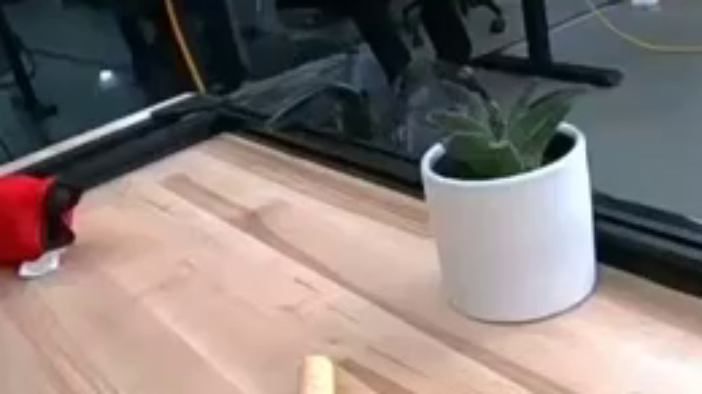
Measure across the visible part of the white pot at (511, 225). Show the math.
Physical size ≈ 7.1 cm
Edge pixels: (434, 239), (589, 216)
Size in pixels = √((589 - 434)² + (239 - 216)²) = 157 px
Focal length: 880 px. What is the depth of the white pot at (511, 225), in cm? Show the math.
Distance from the camera = focal length × physical size / size in pixels = 880 × 7.1 / 157 = 39.8 cm
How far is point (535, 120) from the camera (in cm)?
40.0
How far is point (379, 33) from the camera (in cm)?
307.2
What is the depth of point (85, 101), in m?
3.865
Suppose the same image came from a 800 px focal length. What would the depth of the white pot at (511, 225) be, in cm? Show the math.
Distance from the camera = focal length × physical size / size in pixels = 800 × 7.1 / 157 = 36.2 cm
